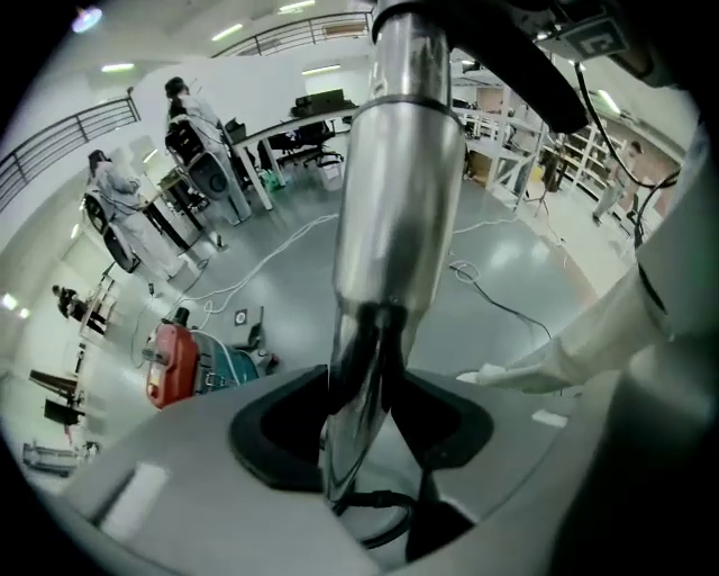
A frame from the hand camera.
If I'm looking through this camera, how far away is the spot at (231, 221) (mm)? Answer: The camera is 1530 mm from the spot at (231, 221).
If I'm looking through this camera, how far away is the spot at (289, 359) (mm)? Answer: The camera is 693 mm from the spot at (289, 359).
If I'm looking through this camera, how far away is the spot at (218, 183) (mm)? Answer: The camera is 1121 mm from the spot at (218, 183).
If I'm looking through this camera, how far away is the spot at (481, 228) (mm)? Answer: The camera is 1011 mm from the spot at (481, 228).
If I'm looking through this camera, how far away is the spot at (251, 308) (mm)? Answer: The camera is 868 mm from the spot at (251, 308).
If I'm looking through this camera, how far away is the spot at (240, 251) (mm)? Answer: The camera is 1238 mm from the spot at (240, 251).
